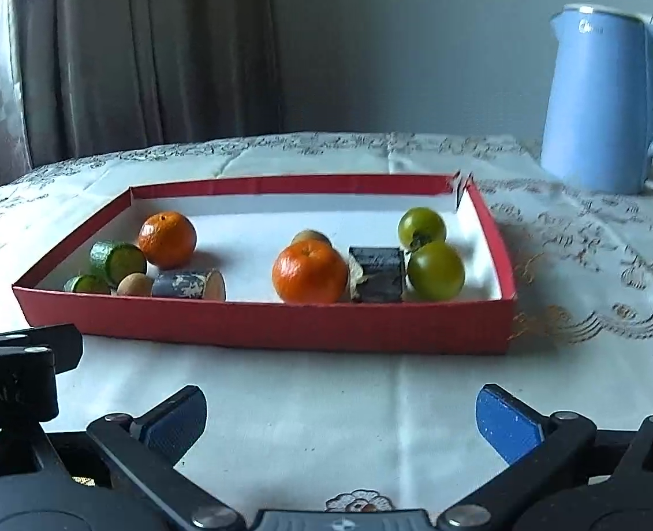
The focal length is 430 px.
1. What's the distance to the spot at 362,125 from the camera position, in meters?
1.280 m
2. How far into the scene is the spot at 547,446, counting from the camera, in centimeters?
7.3 cm
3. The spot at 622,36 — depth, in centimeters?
35.9 cm
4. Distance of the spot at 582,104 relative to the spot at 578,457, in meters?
0.495 m
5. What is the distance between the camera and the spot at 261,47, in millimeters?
1273 mm
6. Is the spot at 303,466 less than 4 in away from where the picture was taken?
No
